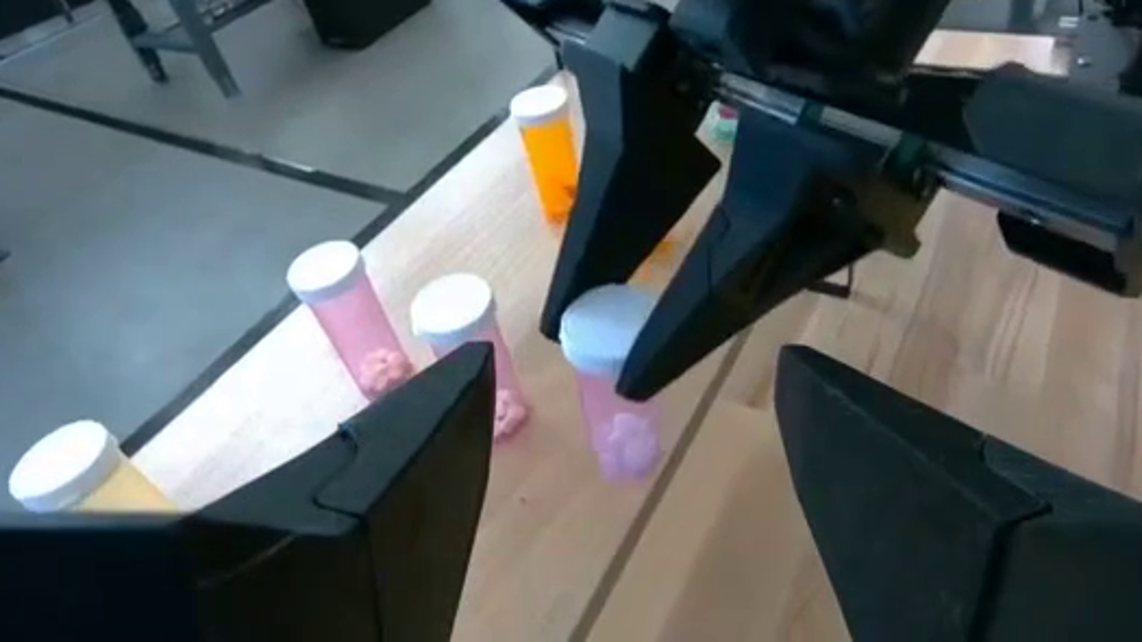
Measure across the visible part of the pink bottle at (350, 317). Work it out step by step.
Actual span ≈ 2.3 cm
Opposite edges: (327, 334), (379, 299)
Apparent span = √((379 − 327)² + (334 − 299)²) = 63 px
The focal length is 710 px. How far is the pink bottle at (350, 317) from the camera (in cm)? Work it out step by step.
Depth = focal length × actual span ÷ apparent span = 710 × 2.3 ÷ 63 = 25.9 cm
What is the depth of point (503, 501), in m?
0.234
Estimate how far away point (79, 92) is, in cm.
353.0
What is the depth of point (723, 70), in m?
0.167
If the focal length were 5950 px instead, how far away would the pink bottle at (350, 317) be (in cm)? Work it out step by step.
Depth = focal length × actual span ÷ apparent span = 5950 × 2.3 ÷ 63 = 217.2 cm
